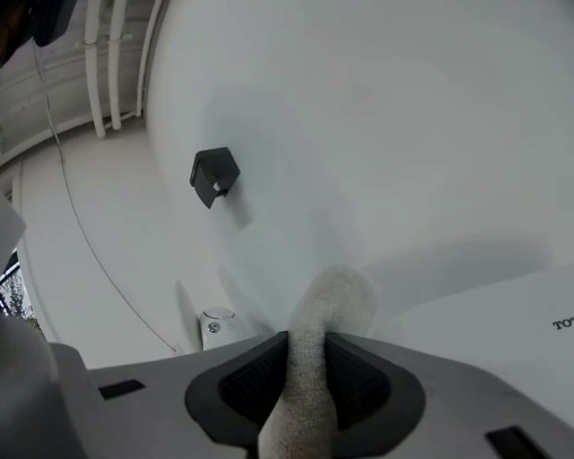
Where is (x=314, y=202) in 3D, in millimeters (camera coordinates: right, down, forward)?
(68, -66, 416)

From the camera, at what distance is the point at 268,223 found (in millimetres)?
574

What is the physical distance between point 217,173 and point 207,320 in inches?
26.58

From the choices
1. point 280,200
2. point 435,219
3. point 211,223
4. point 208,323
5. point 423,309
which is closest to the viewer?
point 435,219

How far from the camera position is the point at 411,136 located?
22.5 cm

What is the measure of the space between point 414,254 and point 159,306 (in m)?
1.87

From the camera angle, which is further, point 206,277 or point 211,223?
point 206,277

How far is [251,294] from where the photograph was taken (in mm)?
958

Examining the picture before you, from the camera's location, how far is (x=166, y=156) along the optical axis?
1222 mm

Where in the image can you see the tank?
(529, 319)

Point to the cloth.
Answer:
(321, 330)

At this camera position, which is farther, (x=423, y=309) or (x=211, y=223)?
(x=211, y=223)

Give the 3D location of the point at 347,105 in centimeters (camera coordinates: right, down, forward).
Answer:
(11.0, -24.1, 28.0)

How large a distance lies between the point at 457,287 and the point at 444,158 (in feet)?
0.81

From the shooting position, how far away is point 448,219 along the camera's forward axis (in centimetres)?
22.1

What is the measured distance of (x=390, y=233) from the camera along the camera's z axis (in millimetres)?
305

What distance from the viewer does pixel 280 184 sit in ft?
1.55

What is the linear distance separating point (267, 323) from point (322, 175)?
98.6 centimetres

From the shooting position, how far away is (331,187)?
0.37 m
